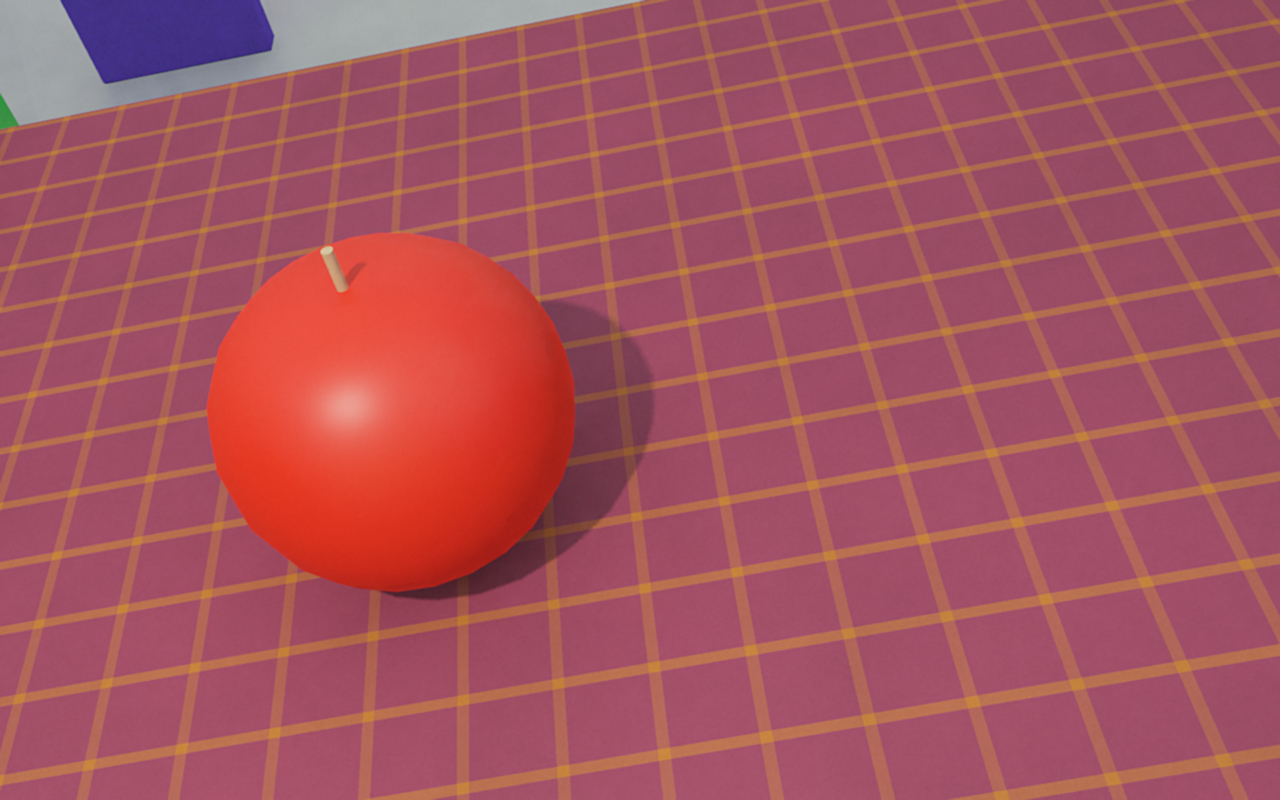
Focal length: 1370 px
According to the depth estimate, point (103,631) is 32.9 centimetres from the camera.
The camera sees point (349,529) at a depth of 27.7 centimetres.
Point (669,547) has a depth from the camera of 31.8 centimetres.
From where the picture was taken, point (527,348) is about 28.9 centimetres away.
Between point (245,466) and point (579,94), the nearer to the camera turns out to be point (245,466).
